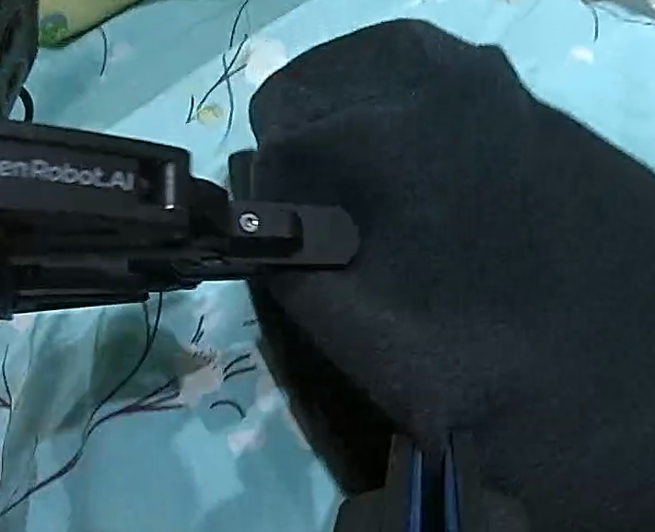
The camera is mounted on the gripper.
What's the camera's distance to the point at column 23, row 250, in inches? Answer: 4.2 in.
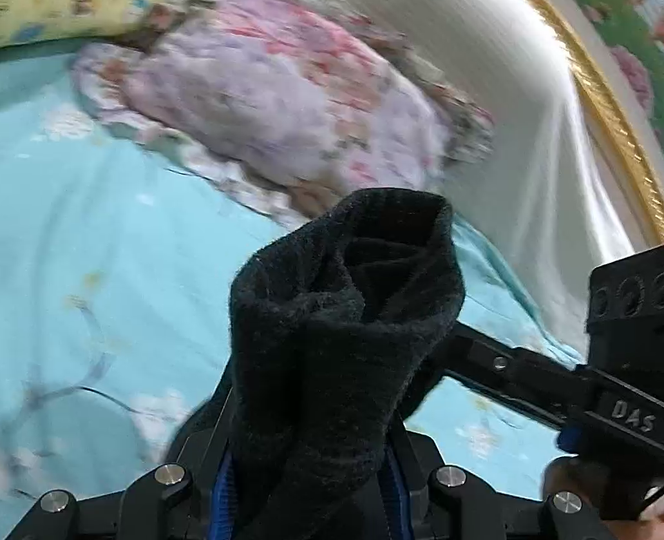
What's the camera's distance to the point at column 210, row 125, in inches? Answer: 14.4 in.
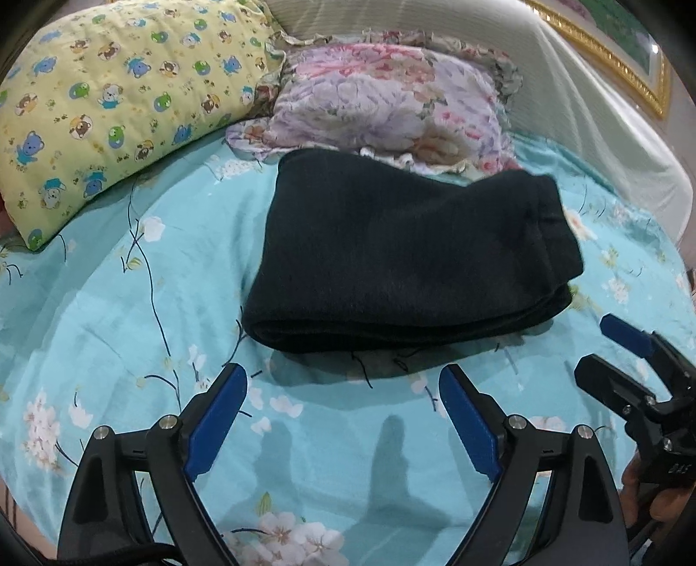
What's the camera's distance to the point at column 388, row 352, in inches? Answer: 6.6 in.
